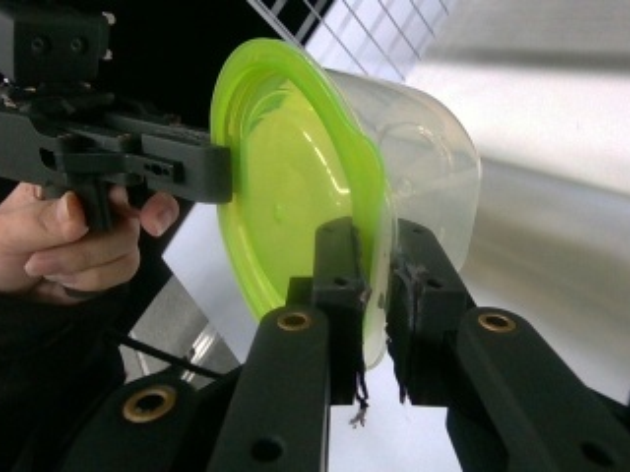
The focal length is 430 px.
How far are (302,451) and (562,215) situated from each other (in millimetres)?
266

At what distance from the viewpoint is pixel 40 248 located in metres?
0.237

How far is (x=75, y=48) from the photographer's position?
0.223 m

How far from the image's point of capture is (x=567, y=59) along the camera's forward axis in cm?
28.7

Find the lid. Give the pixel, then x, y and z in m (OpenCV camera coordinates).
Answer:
(292, 168), at (-0.007, -0.023, 0.143)

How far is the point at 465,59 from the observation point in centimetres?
34.8

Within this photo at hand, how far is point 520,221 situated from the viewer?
0.276 meters

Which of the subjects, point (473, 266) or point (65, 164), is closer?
point (65, 164)

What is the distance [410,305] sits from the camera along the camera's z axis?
0.077 m

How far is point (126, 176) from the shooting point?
186mm

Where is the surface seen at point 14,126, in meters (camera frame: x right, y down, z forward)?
(-0.129, -0.047, 0.186)

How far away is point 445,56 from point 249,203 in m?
0.273

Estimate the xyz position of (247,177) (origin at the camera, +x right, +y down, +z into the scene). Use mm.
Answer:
(-28, -24, 177)

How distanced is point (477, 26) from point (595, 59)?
0.373 ft

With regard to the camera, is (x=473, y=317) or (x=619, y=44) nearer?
(x=473, y=317)

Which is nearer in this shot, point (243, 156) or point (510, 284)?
point (243, 156)

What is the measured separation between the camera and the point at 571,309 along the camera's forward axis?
0.770ft

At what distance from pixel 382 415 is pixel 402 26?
0.362m
